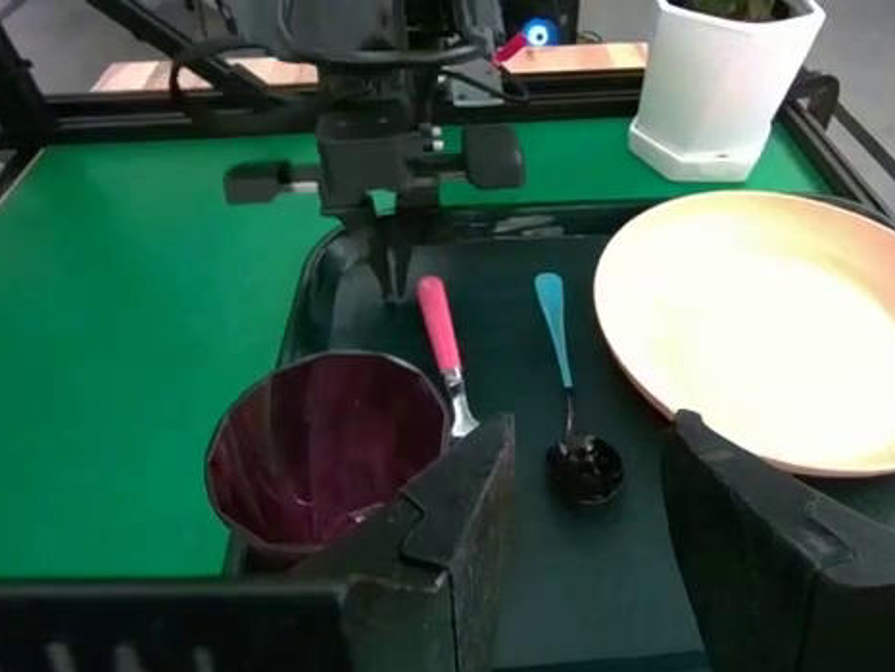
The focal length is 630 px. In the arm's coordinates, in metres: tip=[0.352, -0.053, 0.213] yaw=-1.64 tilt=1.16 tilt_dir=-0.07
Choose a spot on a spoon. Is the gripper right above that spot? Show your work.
Spoon: pixel (580, 459)
Where the gripper would land: below the image
Error right in the image ≈ 0.011 m
Error up in the image ≈ 0.137 m
Image right, in the arm's axes = (cos(yaw), sin(yaw)) = (cos(-1.64), sin(-1.64)) = (-0.069, -0.998)
Image up, in the arm's axes = (-sin(yaw), cos(yaw)) = (0.998, -0.069)
Move = error right × image right + error up × image up = 0.011 × (-0.069, -0.998) + 0.137 × (0.998, -0.069) = (0.136, -0.020) m
Target = tip + move = (0.352, -0.053) + (0.136, -0.020) = (0.488, -0.073) m
Distance to move = √(0.136² + (-0.020)²) = 0.137 m
Lined up (within 0.02 m)? 0.137 ≥ 0.02, so no
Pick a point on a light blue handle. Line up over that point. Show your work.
Light blue handle: pixel (548, 281)
Where the gripper would land: below the image
Error right in the image ≈ -0.007 m
Error up in the image ≈ 0.291 m
Image right, in the arm's axes = (cos(yaw), sin(yaw)) = (cos(-1.64), sin(-1.64)) = (-0.069, -0.998)
Image up, in the arm's axes = (-sin(yaw), cos(yaw)) = (0.998, -0.069)
Move = error right × image right + error up × image up = -0.007 × (-0.069, -0.998) + 0.291 × (0.998, -0.069) = (0.291, -0.013) m
Target = tip + move = (0.352, -0.053) + (0.291, -0.013) = (0.643, -0.066) m
Distance to move = √(0.291² + (-0.013)²) = 0.291 m
Lined up before the move (within 0.02 m)? 0.291 ≥ 0.02, so no
